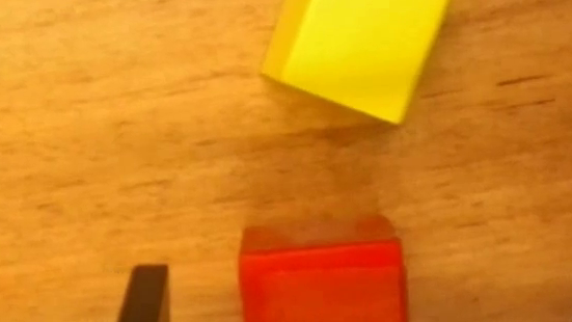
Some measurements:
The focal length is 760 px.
camera depth of the yellow block at (x=363, y=28): 16.5 cm.
nearer the camera, point (x=319, y=69) or point (x=116, y=167): Point (x=319, y=69).
estimated depth of point (x=391, y=24): 16.5 cm.
point (x=243, y=271) observed depth: 17.1 cm.
